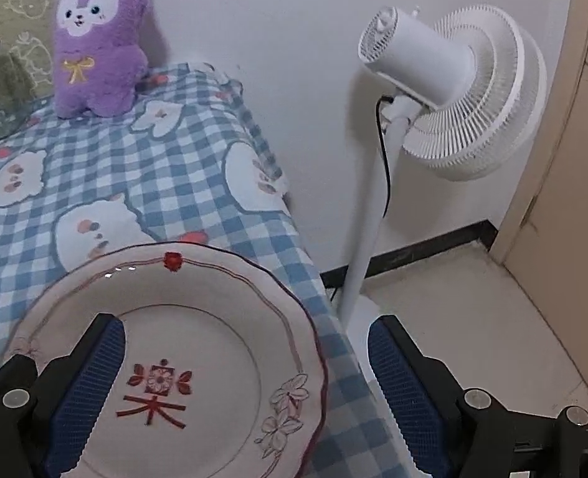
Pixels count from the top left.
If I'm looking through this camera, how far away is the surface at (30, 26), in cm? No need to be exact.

The z-distance from the camera to the surface at (30, 26) is 38 cm.

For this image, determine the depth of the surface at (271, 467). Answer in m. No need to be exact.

Seen from the camera, the surface at (271, 467) lies at a depth of 0.14 m.

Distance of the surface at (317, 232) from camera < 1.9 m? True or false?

True.

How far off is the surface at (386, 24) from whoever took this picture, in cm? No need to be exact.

Looking through the camera, the surface at (386, 24) is about 44 cm away.

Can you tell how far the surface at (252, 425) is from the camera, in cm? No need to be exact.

The surface at (252, 425) has a depth from the camera of 18 cm.

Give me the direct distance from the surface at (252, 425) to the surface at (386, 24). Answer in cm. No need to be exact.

The 3D distance between the surface at (252, 425) and the surface at (386, 24) comes to 48 cm.

